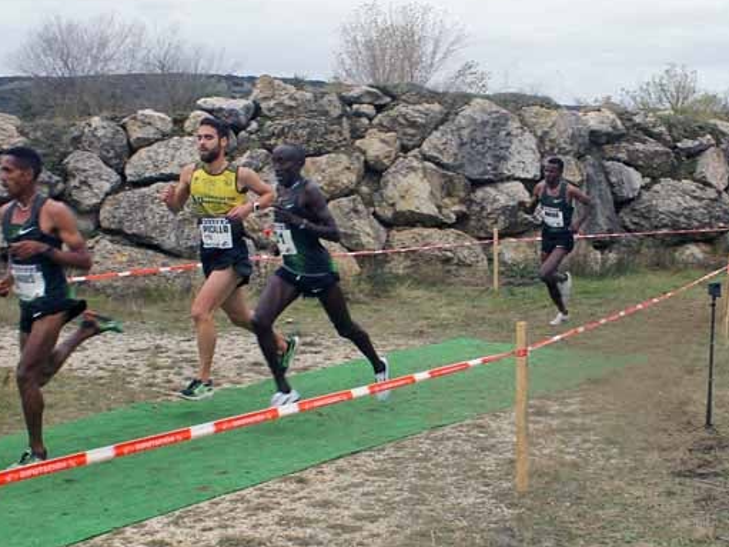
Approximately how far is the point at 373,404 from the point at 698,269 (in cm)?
964

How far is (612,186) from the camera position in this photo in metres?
16.5

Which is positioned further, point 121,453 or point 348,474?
point 348,474

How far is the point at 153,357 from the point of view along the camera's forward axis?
33.5 ft

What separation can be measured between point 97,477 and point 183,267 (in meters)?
5.19

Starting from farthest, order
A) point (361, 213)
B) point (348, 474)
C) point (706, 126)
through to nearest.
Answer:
point (706, 126)
point (361, 213)
point (348, 474)

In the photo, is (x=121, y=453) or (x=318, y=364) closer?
(x=121, y=453)

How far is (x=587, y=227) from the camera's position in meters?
15.8

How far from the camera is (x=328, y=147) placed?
15313 millimetres

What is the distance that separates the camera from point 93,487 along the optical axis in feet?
20.3

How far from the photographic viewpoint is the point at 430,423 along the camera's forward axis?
7.72 metres

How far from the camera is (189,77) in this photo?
20.0 meters

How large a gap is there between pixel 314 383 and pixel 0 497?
3.49 m

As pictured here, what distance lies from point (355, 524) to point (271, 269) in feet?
27.7

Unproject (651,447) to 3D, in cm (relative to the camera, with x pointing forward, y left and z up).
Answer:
(700, -199, -121)

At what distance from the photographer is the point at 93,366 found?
976 cm

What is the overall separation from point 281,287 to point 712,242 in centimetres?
1134

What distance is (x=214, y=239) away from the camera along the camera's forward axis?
7882mm

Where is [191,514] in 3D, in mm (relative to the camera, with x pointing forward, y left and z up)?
(5693, 941, -1322)

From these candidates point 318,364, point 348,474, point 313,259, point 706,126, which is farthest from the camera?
point 706,126

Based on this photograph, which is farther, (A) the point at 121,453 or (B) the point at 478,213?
(B) the point at 478,213

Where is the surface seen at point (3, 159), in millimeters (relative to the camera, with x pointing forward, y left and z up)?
(6247, 2142, 680)

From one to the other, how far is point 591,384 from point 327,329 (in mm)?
3817
